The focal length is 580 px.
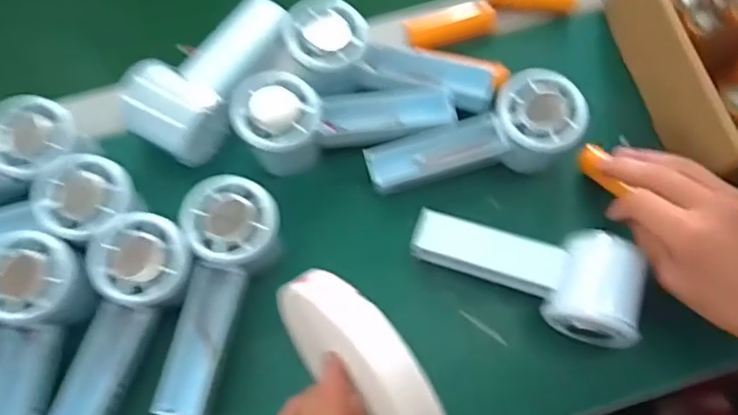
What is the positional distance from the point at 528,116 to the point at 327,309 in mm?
205

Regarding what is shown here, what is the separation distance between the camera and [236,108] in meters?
0.390

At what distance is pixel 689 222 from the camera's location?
33.4cm

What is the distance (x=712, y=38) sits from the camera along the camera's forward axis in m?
0.394

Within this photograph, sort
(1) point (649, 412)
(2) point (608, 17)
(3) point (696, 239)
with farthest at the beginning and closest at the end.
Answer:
(1) point (649, 412), (2) point (608, 17), (3) point (696, 239)

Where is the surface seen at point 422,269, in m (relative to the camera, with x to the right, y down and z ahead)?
(0.039, 0.045, 0.421)

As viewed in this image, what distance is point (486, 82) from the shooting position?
424mm

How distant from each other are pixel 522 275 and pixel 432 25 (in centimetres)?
21.1

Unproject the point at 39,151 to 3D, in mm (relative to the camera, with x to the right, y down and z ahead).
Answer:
(-217, -37, 380)

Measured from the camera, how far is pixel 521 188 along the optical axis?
437 mm

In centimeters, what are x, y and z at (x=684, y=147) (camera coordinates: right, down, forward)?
(22.9, -4.4, 41.9)

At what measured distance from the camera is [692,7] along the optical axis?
0.401m

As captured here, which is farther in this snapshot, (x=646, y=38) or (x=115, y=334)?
(x=646, y=38)

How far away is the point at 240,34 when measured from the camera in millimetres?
459

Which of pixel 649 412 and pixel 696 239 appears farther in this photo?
pixel 649 412

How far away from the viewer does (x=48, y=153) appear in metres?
0.383

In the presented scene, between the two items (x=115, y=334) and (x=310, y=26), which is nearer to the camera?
(x=115, y=334)

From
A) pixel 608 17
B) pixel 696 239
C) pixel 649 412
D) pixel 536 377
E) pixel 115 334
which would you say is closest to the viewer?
pixel 696 239

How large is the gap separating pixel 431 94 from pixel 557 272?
0.158 meters

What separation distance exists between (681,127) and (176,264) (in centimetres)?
36.3

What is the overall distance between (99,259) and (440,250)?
0.724 feet

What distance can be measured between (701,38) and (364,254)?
0.280m

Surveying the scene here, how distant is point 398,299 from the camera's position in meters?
0.427
